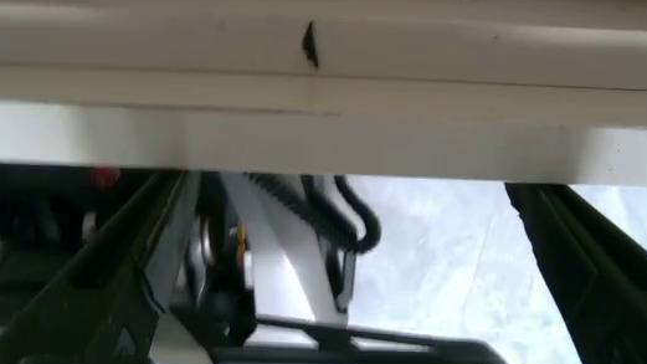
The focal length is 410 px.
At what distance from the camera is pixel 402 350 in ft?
1.007

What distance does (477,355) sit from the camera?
0.307m

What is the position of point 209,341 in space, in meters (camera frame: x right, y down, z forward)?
(-0.088, 0.122, 0.312)

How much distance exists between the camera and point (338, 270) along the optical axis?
608 millimetres

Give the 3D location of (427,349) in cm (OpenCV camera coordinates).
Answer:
(8.0, 12.9, 31.0)

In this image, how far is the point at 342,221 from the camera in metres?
0.567

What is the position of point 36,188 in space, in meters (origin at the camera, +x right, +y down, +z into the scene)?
(-0.371, 0.008, 0.521)

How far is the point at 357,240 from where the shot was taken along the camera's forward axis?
0.580 metres

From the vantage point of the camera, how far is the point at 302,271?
22.57 inches

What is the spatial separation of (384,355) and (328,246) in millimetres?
285

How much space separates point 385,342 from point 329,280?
0.286 meters

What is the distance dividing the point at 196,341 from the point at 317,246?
0.276 m

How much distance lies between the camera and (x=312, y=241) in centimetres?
56.5

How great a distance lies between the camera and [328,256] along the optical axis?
0.591m

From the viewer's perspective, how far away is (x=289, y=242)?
55.1cm

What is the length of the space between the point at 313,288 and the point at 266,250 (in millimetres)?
99
